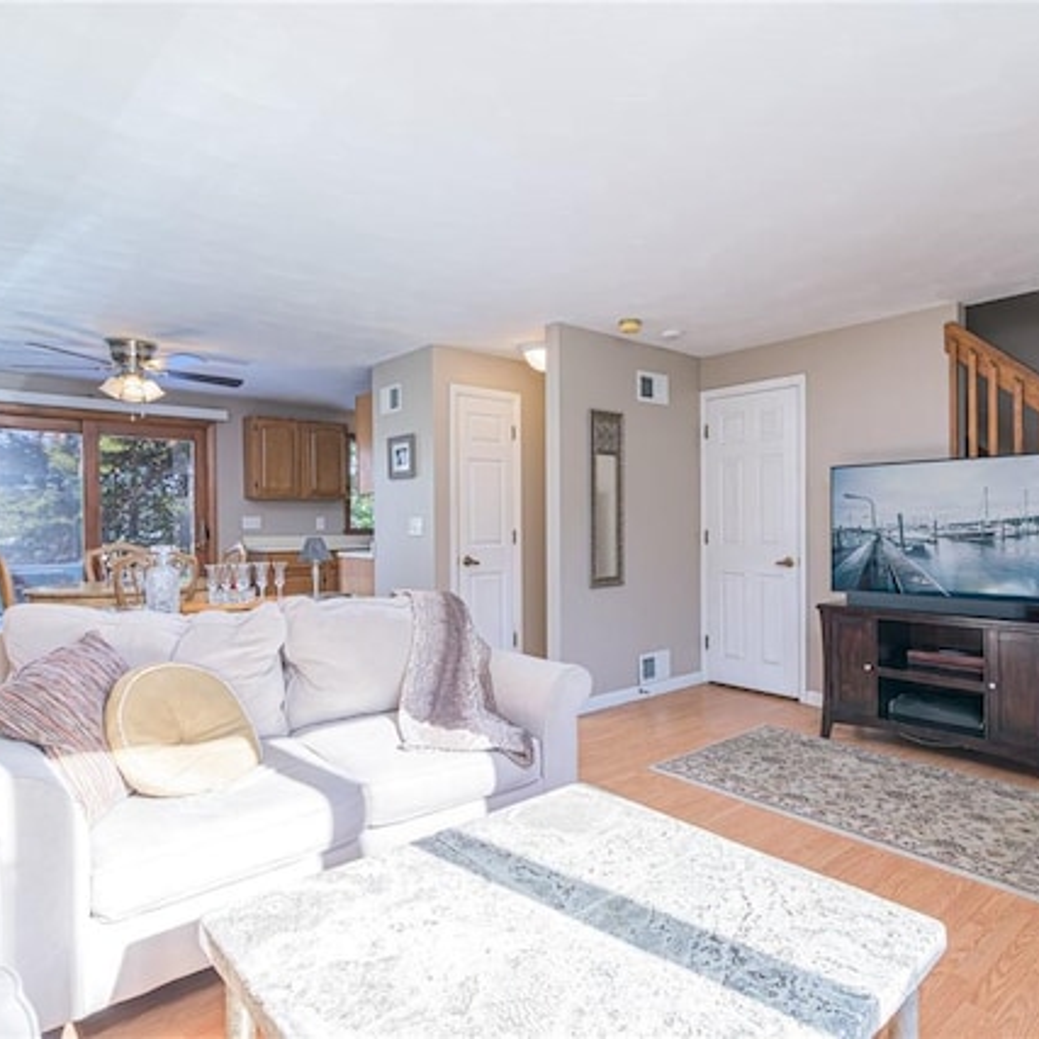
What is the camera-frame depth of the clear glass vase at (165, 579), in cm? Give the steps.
Edge pixels: (164, 545), (163, 613)
Actual size parallel to the image plane ≈ 31.8 cm
Size in pixels = √((164 - 163)² + (613 - 545)²) = 68 px
Focal length ≈ 710 px
Depth = focal length × actual size / size in pixels = 710 × 31.8 / 68 = 332.0 cm
